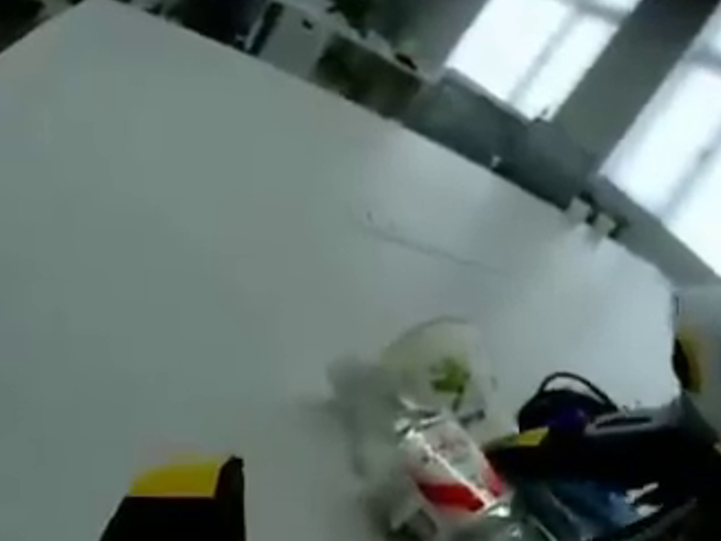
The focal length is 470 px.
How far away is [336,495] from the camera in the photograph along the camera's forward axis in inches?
8.66

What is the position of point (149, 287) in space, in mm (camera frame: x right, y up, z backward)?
(-131, -10, -270)

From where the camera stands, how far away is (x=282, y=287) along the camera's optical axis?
1.135ft

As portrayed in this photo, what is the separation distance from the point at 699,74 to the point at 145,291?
10.797 ft

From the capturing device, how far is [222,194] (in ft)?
1.335

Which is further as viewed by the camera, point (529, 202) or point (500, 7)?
point (500, 7)

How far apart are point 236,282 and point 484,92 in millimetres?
3978

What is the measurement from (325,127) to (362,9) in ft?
10.186

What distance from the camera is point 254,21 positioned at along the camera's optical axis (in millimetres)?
2551

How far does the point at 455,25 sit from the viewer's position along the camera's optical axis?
428.5cm

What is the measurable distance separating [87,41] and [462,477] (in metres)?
0.672

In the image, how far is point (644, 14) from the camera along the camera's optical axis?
2641 mm

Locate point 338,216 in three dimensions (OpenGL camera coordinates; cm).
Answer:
(-2.4, 5.7, -49.6)

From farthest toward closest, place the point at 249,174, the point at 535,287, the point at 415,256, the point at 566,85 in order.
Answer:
the point at 566,85
the point at 535,287
the point at 415,256
the point at 249,174

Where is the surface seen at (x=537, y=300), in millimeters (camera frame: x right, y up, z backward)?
(244, -42, -616)

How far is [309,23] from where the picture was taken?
109.95 inches

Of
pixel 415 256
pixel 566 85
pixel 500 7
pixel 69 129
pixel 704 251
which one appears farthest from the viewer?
pixel 500 7

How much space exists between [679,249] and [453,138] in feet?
4.827

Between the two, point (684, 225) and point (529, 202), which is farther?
point (684, 225)

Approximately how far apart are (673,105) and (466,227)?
267.9 cm

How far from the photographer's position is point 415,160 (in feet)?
2.931

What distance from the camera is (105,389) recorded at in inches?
7.84

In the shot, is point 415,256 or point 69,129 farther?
point 415,256
